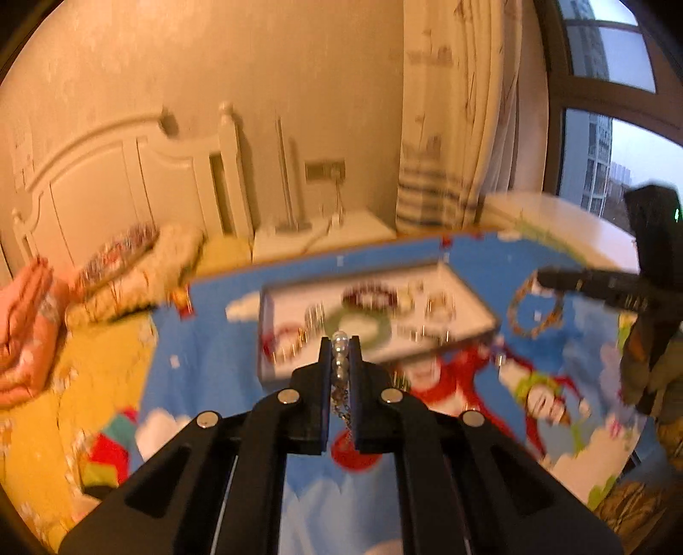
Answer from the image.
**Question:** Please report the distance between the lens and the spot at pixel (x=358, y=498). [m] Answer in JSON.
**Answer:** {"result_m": 0.160}

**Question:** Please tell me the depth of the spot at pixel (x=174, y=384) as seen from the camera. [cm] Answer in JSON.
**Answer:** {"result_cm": 25.0}

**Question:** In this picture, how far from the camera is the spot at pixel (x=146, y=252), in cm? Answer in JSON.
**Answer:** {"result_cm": 74.4}

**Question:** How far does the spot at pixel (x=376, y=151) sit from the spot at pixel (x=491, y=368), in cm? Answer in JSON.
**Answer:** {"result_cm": 107.8}

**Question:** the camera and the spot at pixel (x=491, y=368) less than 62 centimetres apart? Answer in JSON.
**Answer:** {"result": true}

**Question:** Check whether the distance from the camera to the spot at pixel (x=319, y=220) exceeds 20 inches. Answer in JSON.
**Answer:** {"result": true}

